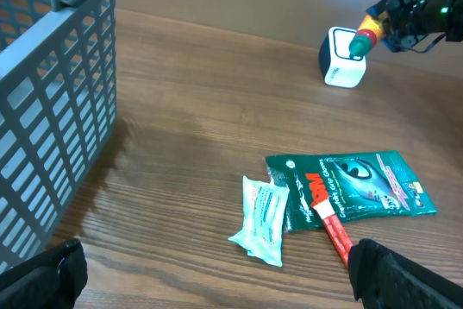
State the lateral offset of the basket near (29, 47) with respect to the gripper tips. I need it in m.

left 0.129

Estimate the vertical offset, in the gripper's own frame, from the end-effector axis to the basket. I need it in m.

up 0.055

In gripper-forward terms, how far away is the basket from the tips (m)?

0.129

